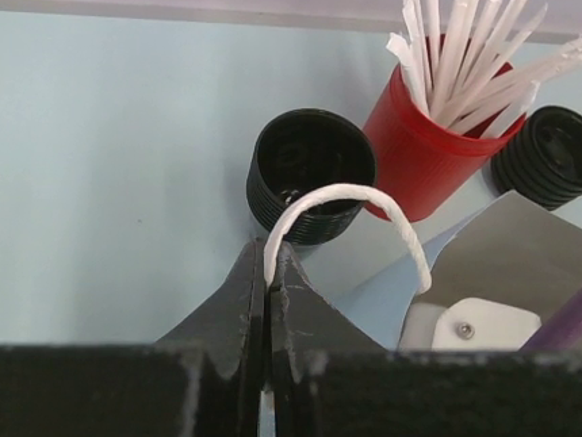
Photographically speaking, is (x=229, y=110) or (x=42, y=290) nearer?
(x=42, y=290)

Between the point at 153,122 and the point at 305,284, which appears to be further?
the point at 153,122

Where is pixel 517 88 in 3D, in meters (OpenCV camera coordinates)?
(0.178, -0.102, 0.413)

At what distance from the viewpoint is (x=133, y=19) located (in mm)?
561

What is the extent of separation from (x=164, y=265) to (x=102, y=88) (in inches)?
7.78

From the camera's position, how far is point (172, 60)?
0.549 meters

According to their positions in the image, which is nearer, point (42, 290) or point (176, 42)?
point (42, 290)

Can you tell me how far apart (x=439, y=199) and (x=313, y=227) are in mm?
167

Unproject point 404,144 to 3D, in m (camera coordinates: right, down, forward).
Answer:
(0.091, -0.060, 0.425)

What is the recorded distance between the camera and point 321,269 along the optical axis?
0.489 meters

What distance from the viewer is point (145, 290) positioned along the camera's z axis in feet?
1.478

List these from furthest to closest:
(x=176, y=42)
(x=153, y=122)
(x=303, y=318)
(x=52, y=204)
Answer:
(x=176, y=42) > (x=153, y=122) > (x=52, y=204) > (x=303, y=318)

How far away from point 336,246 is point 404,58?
0.665 ft

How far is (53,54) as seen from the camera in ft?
1.714

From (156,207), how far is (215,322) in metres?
0.409

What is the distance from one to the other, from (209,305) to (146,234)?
1.278ft

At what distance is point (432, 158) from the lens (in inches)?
16.49

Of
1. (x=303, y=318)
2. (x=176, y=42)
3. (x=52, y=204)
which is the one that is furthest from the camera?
(x=176, y=42)

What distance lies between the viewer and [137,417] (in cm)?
3.2

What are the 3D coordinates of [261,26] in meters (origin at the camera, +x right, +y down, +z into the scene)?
(-0.033, -0.220, 0.592)

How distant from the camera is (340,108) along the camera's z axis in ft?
1.858

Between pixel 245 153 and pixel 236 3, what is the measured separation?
19.8 centimetres

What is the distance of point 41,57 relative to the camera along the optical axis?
519 millimetres
